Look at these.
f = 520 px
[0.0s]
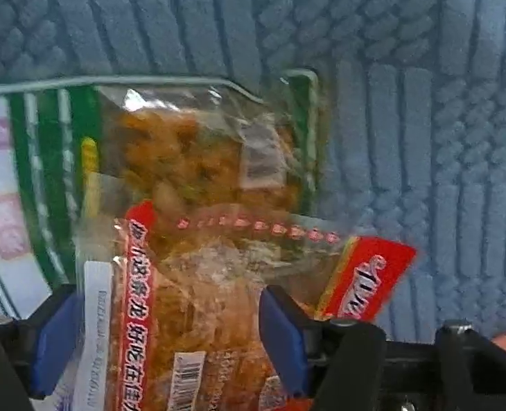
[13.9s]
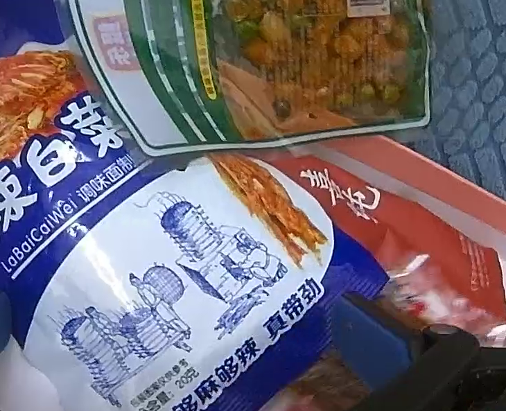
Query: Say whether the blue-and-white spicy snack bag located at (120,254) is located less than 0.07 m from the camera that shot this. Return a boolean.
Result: false
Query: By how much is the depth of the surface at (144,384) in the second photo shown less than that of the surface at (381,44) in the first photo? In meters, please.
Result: 0.030 m
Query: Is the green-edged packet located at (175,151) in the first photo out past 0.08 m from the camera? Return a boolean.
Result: true
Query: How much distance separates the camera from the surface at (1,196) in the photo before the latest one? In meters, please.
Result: 0.160 m
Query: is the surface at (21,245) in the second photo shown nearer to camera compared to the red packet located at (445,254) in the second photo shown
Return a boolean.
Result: true
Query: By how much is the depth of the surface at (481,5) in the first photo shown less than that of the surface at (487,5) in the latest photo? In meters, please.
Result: 0.032 m
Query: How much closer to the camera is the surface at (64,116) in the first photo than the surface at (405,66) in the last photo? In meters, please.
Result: 0.043 m
